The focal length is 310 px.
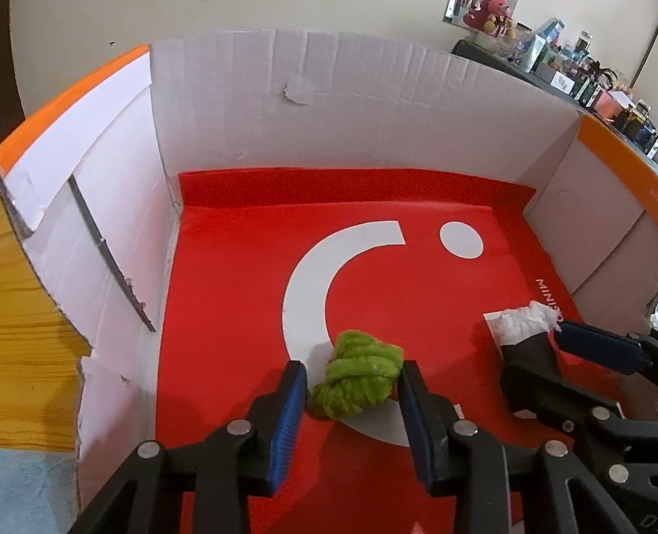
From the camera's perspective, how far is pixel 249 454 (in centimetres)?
6.9

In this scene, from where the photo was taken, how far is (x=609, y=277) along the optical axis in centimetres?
14.7

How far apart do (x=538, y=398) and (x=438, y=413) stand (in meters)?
0.048

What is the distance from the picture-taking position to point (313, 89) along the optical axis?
14.4cm

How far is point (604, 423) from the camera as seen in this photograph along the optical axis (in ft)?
0.198

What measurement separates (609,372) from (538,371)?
102 millimetres

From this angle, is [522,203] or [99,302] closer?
[99,302]

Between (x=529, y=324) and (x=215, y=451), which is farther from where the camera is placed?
(x=529, y=324)

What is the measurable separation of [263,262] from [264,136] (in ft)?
0.228

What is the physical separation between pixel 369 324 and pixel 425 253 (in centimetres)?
6.3

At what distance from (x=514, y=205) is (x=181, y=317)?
0.244 metres

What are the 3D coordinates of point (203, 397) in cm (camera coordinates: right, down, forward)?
(-5.4, 5.4, 11.6)

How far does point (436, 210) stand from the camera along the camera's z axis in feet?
0.679

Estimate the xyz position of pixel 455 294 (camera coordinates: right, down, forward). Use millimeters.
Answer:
(71, 15, 167)

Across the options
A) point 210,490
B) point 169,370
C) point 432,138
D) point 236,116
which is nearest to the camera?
point 210,490

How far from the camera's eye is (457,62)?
138 millimetres

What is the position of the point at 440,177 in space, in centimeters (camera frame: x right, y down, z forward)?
(7.4, -6.1, 19.5)

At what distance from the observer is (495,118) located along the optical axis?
163mm

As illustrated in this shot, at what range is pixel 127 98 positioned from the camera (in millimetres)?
96

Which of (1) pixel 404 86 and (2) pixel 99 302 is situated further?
(1) pixel 404 86

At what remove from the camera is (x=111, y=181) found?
0.095 meters

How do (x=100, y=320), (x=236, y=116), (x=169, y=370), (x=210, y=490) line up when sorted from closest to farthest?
1. (x=210, y=490)
2. (x=100, y=320)
3. (x=169, y=370)
4. (x=236, y=116)

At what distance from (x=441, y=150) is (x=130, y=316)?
19.5 cm
